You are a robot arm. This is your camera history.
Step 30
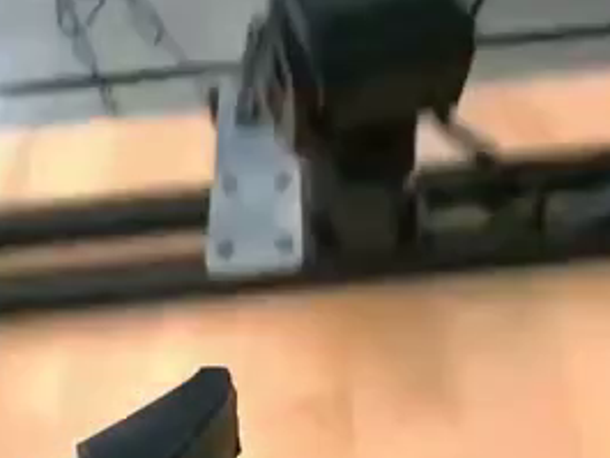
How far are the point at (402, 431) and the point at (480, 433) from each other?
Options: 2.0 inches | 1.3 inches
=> 1.3 inches
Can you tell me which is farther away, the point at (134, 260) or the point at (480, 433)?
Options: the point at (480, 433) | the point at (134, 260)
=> the point at (134, 260)
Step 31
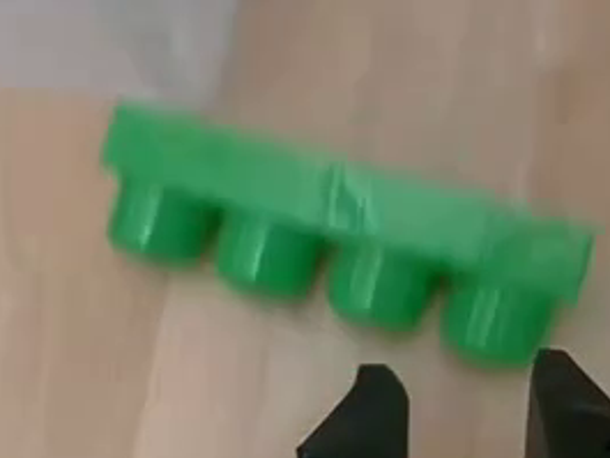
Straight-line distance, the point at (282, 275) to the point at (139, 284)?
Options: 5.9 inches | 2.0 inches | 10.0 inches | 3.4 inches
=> 2.0 inches
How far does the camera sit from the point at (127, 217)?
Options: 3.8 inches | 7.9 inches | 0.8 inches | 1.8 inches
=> 7.9 inches
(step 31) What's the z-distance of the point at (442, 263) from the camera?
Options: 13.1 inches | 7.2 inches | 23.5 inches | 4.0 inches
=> 7.2 inches
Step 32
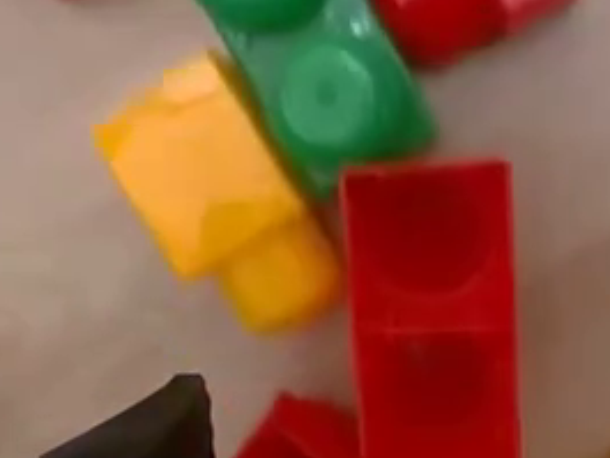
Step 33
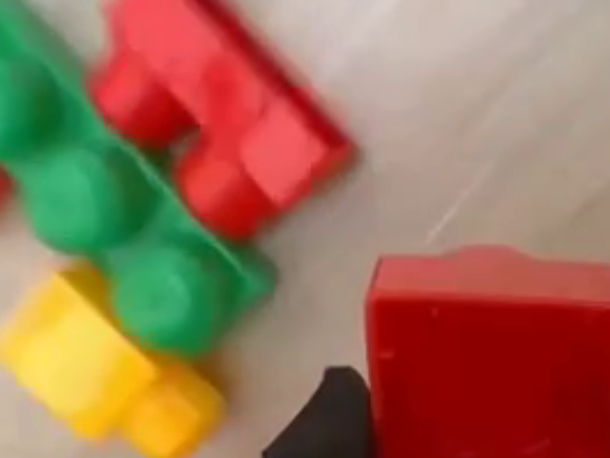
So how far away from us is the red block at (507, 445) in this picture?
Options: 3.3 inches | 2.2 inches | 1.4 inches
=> 3.3 inches
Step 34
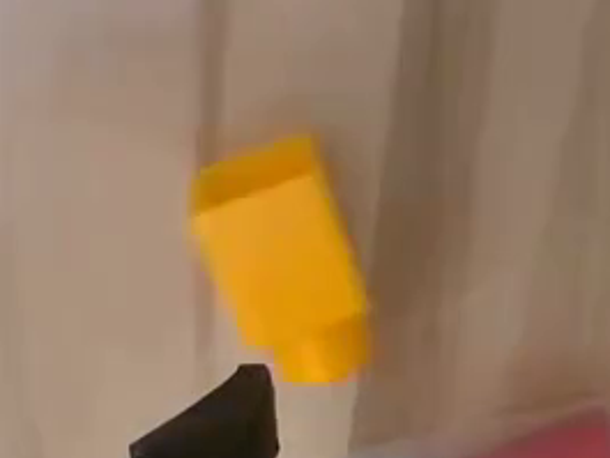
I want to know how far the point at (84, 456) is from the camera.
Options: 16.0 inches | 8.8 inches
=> 8.8 inches
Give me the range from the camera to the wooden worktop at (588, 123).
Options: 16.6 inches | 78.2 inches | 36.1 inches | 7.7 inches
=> 7.7 inches
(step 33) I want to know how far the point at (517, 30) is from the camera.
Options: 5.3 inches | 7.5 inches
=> 7.5 inches
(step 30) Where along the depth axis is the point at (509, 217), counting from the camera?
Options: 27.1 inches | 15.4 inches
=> 15.4 inches
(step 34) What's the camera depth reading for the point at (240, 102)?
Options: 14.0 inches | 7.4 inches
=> 7.4 inches
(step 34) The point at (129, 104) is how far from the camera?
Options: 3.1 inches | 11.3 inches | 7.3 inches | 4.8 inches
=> 7.3 inches
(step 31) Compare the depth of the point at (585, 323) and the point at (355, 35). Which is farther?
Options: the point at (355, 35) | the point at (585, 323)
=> the point at (355, 35)
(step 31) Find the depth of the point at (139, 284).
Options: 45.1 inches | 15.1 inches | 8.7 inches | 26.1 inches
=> 8.7 inches
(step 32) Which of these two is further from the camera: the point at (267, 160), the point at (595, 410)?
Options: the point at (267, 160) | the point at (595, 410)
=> the point at (595, 410)
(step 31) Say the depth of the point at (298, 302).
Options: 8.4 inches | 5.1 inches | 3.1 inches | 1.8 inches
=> 8.4 inches
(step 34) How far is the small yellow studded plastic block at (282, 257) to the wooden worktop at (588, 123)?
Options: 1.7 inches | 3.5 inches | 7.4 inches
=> 3.5 inches
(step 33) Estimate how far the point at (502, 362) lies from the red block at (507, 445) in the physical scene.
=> 0.4 inches
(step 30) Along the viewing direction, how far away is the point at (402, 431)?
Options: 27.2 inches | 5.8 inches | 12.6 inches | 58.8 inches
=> 12.6 inches
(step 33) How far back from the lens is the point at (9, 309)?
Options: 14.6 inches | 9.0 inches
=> 9.0 inches
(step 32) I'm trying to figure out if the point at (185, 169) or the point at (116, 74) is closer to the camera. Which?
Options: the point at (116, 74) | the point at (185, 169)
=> the point at (185, 169)
